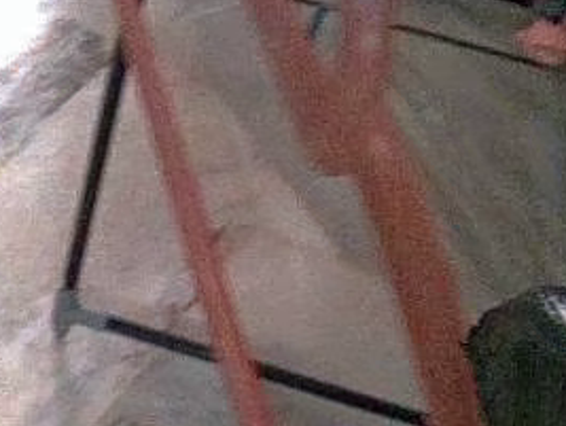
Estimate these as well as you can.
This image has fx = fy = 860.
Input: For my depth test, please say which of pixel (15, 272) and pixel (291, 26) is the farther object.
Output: pixel (15, 272)
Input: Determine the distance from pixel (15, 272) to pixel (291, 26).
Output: 834 mm
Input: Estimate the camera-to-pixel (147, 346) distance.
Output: 929 mm
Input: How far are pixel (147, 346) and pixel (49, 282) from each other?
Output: 132 mm
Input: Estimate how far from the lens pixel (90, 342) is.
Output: 913 mm
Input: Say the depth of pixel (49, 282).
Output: 941 mm
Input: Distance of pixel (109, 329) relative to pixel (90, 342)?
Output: 37 mm
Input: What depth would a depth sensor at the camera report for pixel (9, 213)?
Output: 981 mm
